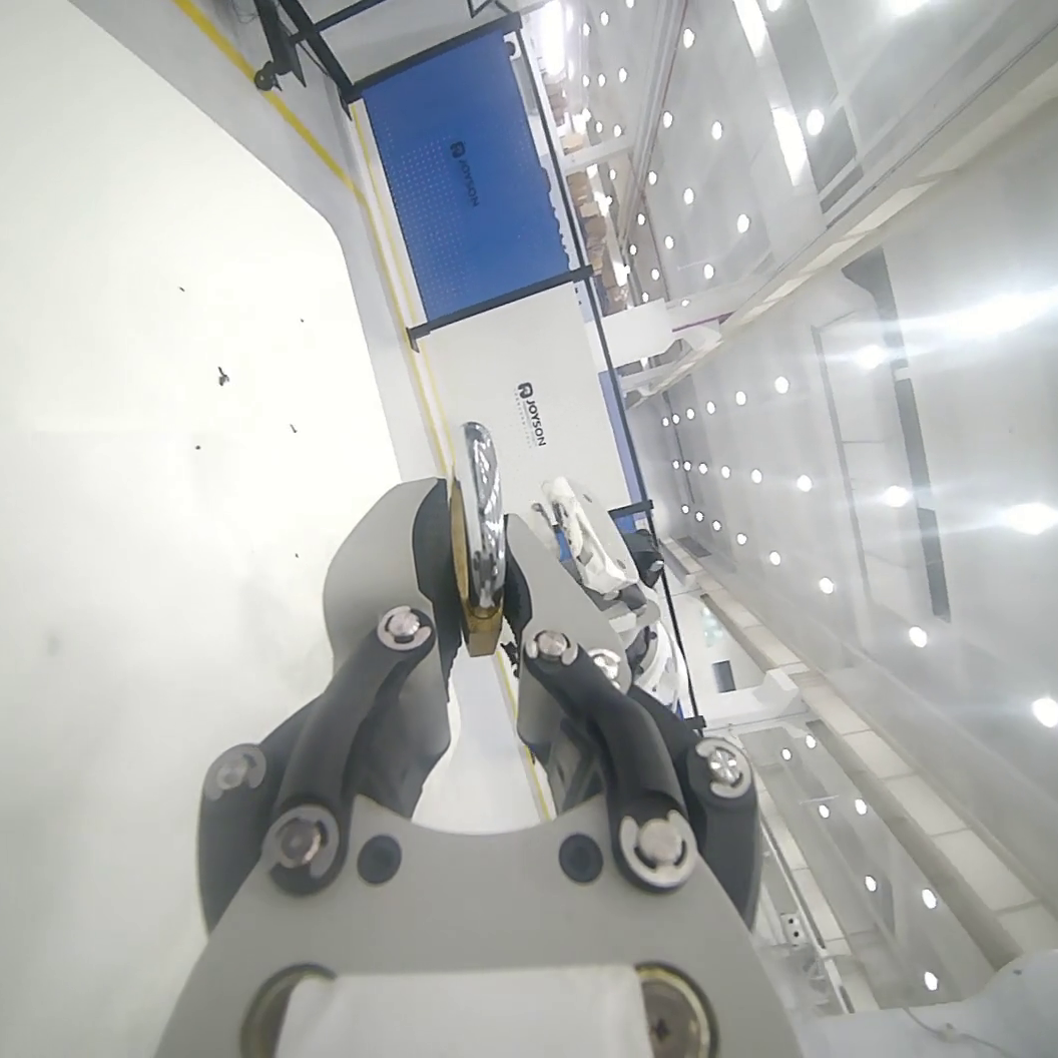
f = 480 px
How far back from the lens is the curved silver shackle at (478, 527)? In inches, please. It's about 4.2 in away.
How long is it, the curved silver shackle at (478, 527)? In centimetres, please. Approximately 5.6 cm.
